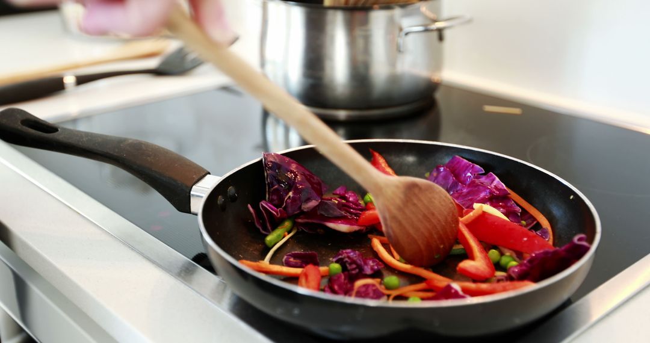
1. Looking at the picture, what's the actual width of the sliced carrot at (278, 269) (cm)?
Something like 0.6 cm.
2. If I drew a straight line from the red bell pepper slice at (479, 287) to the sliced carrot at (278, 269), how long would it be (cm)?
Roughly 12.4 cm.
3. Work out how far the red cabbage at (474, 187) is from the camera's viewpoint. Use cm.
Roughly 65.8 cm from the viewpoint.
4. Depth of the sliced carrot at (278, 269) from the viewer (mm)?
The depth is 592 mm.
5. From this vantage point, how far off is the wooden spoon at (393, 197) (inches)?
The depth is 22.8 in.
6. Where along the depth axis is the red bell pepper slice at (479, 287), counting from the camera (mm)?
Roughly 552 mm.
